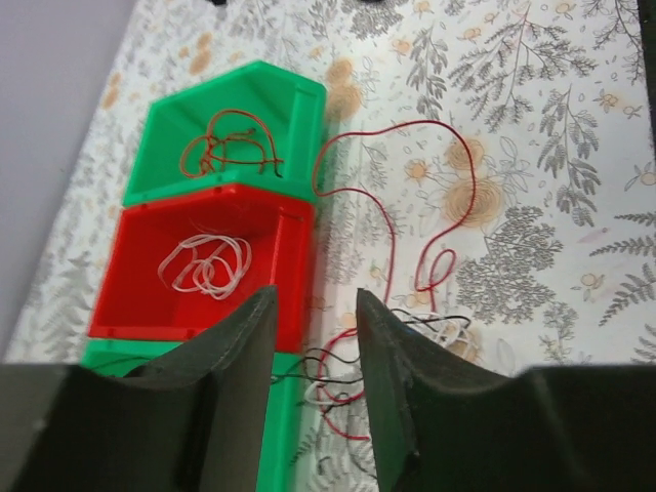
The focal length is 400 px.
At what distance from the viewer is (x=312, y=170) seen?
337mm

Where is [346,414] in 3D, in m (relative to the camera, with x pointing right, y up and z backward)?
(0.019, -0.118, -0.287)

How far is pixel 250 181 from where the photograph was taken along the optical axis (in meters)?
0.314

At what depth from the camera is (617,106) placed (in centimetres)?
26.8

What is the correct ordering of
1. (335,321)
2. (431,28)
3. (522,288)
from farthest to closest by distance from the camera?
1. (431,28)
2. (335,321)
3. (522,288)

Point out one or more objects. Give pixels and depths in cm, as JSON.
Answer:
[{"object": "white coil", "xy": [205, 269], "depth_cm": 39.2}, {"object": "reddish coil", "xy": [231, 144], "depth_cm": 44.2}]

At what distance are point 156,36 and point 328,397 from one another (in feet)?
2.065

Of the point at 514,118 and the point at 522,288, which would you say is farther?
the point at 514,118

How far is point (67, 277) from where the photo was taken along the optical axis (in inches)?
20.91

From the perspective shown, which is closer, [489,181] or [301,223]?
[489,181]

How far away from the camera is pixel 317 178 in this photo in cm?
37.4

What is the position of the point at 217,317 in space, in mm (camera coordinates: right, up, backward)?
(-95, -63, -373)

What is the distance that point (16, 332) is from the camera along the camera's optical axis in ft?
1.791

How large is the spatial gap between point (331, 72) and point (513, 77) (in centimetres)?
17.9

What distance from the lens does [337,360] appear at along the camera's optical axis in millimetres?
305

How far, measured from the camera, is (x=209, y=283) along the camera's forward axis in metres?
0.387

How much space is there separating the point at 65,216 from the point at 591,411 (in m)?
0.689

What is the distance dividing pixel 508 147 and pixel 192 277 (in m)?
0.306
